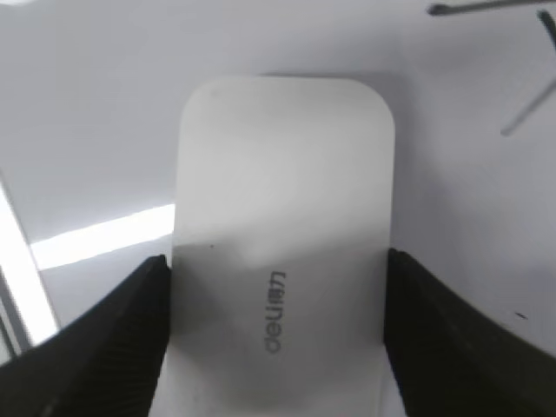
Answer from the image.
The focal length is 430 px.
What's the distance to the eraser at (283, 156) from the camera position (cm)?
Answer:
11.1 centimetres from the camera.
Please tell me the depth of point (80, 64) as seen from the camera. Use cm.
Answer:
Point (80, 64) sits about 15.6 centimetres away.
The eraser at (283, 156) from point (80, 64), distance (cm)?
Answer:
Somewhere around 9.3 centimetres.
